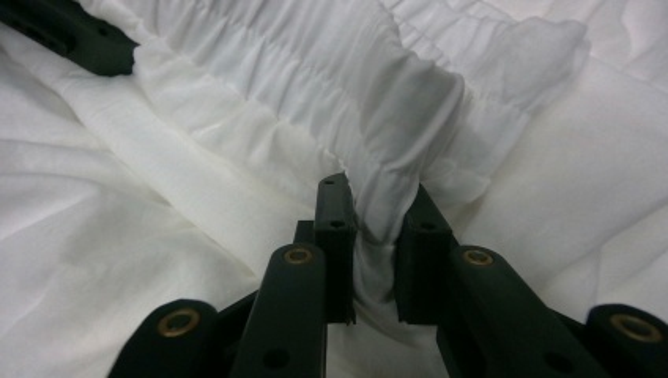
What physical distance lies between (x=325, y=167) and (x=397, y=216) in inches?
1.82

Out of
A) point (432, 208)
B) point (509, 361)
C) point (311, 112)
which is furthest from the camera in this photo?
point (311, 112)

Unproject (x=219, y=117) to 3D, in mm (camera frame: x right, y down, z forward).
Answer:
(-48, -30, 145)

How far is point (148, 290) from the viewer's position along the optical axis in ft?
0.33

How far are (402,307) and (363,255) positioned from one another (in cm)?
1.5

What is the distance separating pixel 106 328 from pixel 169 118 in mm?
91

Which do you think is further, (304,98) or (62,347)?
(304,98)

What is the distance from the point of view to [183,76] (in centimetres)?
15.5

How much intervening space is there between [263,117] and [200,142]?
0.096 feet

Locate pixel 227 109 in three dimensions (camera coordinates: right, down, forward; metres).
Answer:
(-0.045, -0.034, 0.146)

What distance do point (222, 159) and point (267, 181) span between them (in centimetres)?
2.3

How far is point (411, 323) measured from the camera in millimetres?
78

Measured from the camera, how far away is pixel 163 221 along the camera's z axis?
0.414 ft

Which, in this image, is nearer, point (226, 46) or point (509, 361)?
point (509, 361)

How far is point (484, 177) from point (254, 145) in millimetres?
86

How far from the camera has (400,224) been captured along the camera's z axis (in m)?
0.08

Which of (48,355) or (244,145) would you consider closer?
(48,355)

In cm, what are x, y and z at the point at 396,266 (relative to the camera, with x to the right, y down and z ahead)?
(1.5, 1.9, 8.2)

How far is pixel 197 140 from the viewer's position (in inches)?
5.73

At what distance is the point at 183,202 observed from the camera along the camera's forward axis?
12.7 cm

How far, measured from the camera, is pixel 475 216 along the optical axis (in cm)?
11.5

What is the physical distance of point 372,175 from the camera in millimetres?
86

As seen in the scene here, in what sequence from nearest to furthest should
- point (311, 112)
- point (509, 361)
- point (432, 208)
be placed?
point (509, 361)
point (432, 208)
point (311, 112)
